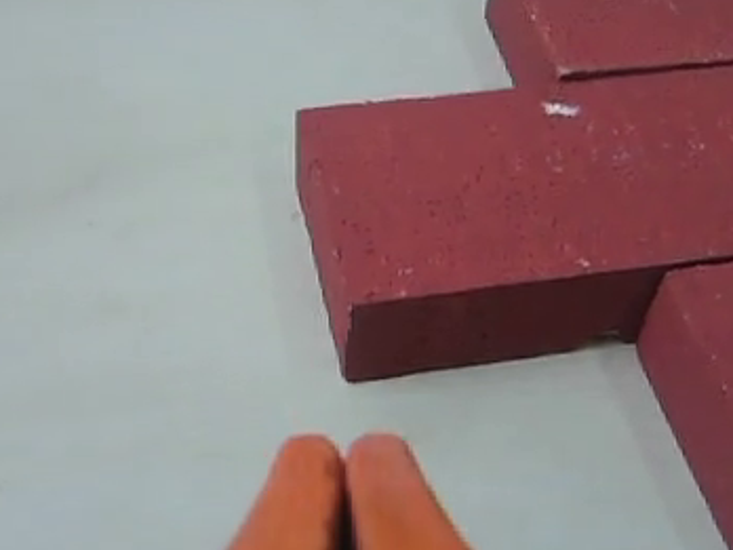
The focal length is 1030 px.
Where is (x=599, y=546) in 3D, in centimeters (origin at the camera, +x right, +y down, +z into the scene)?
(8.5, 9.9, 38.8)

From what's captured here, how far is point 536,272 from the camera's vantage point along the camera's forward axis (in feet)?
1.338

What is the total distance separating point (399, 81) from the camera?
0.565 meters

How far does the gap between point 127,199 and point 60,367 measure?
0.100 m

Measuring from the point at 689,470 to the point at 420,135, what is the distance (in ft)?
0.582

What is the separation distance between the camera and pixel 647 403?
0.433 m

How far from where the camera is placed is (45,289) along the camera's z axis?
45.0 cm

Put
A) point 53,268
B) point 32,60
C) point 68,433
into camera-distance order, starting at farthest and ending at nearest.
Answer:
point 32,60 > point 53,268 > point 68,433

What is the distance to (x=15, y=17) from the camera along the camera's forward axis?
58.0 centimetres

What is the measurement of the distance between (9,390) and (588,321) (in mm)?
237

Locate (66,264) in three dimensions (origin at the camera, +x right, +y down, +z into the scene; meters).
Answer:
(-0.134, -0.005, 0.460)

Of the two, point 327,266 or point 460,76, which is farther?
point 460,76

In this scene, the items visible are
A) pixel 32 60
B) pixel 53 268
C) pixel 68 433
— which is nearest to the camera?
pixel 68 433

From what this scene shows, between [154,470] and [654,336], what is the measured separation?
207 millimetres

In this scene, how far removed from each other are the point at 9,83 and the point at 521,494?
0.339 meters

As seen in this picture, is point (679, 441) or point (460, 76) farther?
point (460, 76)

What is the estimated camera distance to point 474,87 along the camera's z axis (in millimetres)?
565

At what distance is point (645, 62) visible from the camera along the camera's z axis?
503mm

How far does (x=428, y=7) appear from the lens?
612 mm

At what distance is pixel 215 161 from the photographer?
51.1cm

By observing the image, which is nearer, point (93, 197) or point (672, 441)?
point (672, 441)

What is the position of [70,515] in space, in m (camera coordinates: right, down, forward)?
(-0.108, 0.088, 0.380)

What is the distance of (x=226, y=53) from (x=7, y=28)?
0.124m
